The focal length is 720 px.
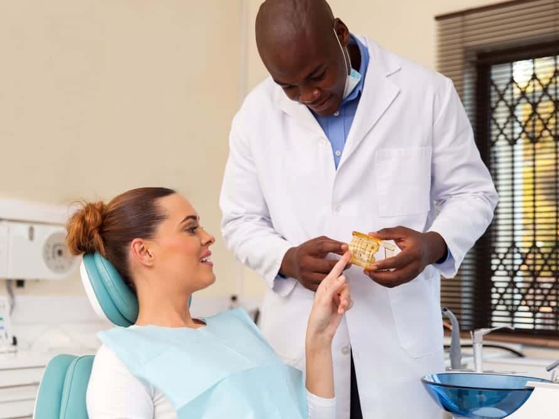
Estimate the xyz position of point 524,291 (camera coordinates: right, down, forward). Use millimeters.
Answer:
(1047, 349, 3097)

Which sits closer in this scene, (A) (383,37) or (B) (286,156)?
(B) (286,156)

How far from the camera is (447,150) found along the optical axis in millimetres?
1704

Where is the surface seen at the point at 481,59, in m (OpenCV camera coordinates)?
(0.94, -0.70, 3.36)

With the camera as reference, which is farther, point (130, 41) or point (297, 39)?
point (130, 41)

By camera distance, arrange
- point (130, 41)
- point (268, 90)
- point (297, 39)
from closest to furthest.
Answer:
point (297, 39) → point (268, 90) → point (130, 41)

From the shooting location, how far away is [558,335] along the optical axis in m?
2.99

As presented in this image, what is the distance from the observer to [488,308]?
10.5ft

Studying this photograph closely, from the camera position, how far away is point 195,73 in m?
3.87

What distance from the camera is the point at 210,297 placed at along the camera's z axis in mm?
3808

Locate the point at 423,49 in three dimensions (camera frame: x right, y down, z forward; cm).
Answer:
(69, -77, 348)

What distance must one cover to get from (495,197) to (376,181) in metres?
0.29

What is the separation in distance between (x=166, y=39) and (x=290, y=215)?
7.33 ft

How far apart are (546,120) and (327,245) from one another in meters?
1.94

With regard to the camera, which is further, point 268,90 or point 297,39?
point 268,90

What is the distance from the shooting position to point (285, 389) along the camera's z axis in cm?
153

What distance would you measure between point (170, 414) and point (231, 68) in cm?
293

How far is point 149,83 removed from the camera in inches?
142

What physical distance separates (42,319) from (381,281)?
1964mm

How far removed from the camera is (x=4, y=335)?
2649mm

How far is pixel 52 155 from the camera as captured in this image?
3139 mm

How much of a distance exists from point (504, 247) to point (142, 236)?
200 centimetres

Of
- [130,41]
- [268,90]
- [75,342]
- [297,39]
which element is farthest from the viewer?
[130,41]
